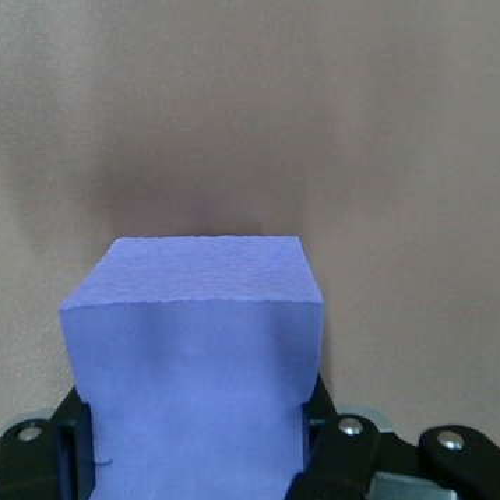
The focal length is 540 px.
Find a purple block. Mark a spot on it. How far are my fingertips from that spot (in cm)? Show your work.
Where the fingertips would meet: pixel (203, 376), depth ≈ 16.4 cm
Purple block: pixel (194, 334), depth ≈ 12.6 cm
Ahead = object depth - fingertip depth = 12.6 - 16.4 = -3.8 cm
Right of the fingertips ≈ 0.0 cm
Down from the fingertips ≈ -2.4 cm
Straight-line distance = √(ahead² + right² + down²) = √((-3.8)² + 0.0² + (-2.4)²) = 4.5 cm
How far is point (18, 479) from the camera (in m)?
0.093
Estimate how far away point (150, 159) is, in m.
0.174
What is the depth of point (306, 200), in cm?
18.3
